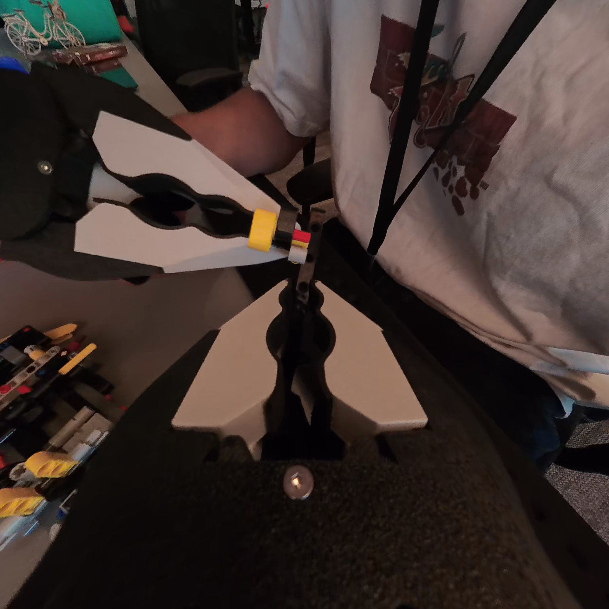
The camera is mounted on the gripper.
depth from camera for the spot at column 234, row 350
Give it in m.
Depth: 0.086 m.
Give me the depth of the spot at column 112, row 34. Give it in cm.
89.0 cm from the camera.
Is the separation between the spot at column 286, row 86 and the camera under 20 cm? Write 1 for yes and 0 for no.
0
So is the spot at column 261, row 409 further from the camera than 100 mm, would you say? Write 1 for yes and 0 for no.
0
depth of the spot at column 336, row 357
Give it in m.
0.083 m.
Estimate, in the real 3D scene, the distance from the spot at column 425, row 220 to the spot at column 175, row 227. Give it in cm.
approx 21.9 cm
